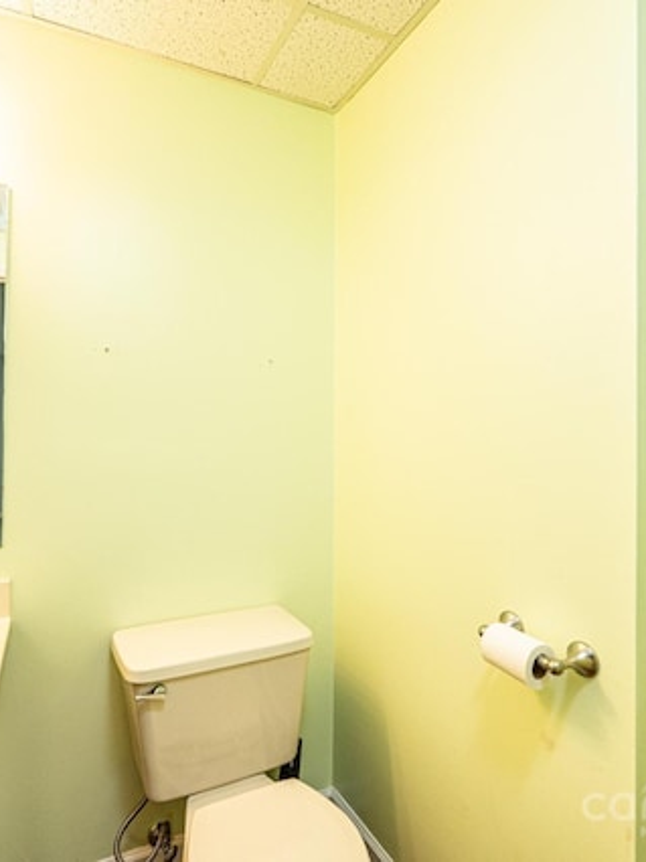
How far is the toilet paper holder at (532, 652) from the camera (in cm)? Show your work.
Edges: (478, 628), (594, 678)
Physical size ~ 22.7 cm
Size in pixels = sqrt((594 - 478)**2 + (678 - 628)**2) = 126 px
Focal length ~ 500 px
Distance = focal length * physical size / size in pixels = 500 * 22.7 / 126 = 90.1 cm
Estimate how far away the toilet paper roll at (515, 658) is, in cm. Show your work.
Edges: (479, 647), (541, 679)
Physical size ~ 13.1 cm
Size in pixels = sqrt((541 - 479)**2 + (679 - 647)**2) = 70 px
Distance = focal length * physical size / size in pixels = 500 * 13.1 / 70 = 93.6 cm
